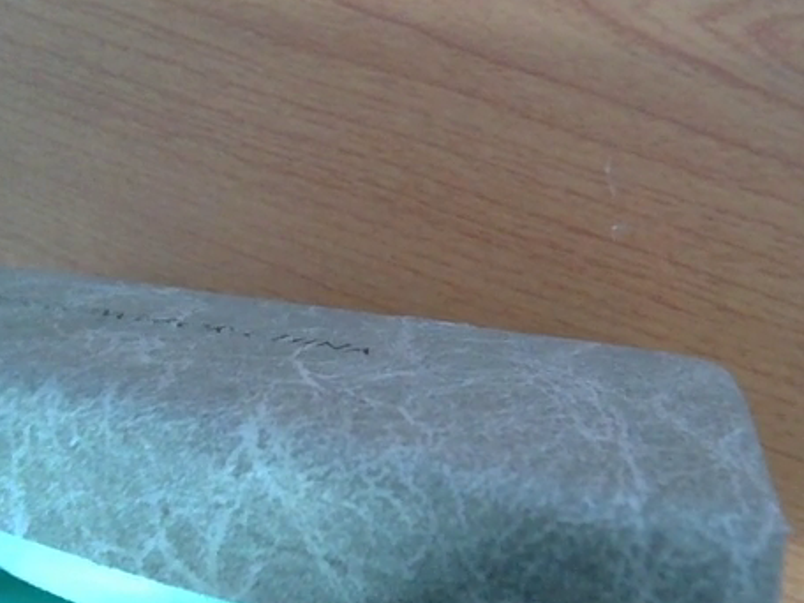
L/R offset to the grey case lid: Right by 0.006 m
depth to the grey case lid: 0.058 m
